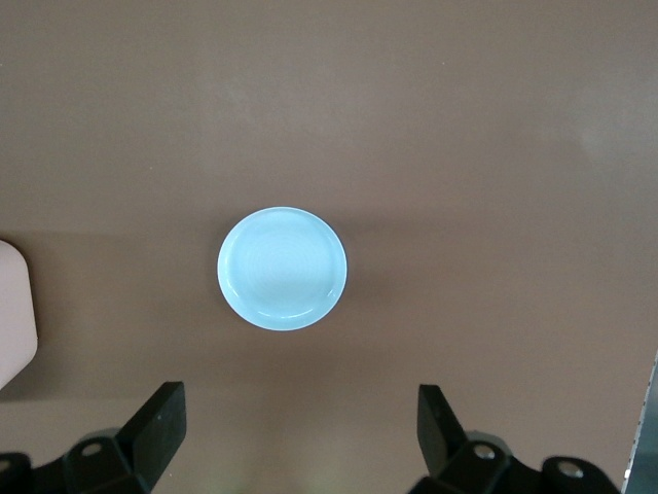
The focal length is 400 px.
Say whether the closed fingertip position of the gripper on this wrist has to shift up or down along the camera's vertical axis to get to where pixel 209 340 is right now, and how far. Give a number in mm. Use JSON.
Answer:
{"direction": "down", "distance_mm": 79}

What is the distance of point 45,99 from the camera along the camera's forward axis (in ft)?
1.675

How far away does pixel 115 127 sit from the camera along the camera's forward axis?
525 mm

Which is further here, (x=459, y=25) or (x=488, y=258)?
(x=488, y=258)

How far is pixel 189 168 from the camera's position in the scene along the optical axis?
21.46 inches

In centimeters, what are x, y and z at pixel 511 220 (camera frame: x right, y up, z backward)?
(27.4, 4.3, -60.4)

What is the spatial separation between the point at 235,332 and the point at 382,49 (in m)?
0.455

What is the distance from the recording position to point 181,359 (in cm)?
60.5

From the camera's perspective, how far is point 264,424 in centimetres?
64.1

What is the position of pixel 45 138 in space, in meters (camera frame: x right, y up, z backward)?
(-0.378, 0.146, -0.521)

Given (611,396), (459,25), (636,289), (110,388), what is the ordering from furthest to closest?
(611,396) > (636,289) > (110,388) > (459,25)

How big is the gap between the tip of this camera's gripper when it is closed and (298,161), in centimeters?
43.4

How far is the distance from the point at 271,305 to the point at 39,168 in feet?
1.196

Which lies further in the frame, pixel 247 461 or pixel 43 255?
pixel 247 461

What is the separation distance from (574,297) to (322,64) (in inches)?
21.01

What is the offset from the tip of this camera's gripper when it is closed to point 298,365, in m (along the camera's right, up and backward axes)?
(-0.041, -0.124, -0.460)

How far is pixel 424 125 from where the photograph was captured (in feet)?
1.840

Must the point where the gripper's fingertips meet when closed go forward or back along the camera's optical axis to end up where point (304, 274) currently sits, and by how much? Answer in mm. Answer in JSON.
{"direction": "forward", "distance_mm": 427}

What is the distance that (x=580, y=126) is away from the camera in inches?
22.89

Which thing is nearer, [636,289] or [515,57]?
[515,57]

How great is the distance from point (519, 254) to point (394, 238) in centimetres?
20.3

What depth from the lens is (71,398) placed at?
1.980 feet

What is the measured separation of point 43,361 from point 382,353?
20.18 inches

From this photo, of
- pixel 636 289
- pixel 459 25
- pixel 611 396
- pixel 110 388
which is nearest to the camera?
pixel 459 25

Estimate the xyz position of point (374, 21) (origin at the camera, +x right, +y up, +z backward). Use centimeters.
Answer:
(5.7, 30.3, -52.6)

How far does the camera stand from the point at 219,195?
0.557 meters

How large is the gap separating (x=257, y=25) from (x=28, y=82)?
302mm
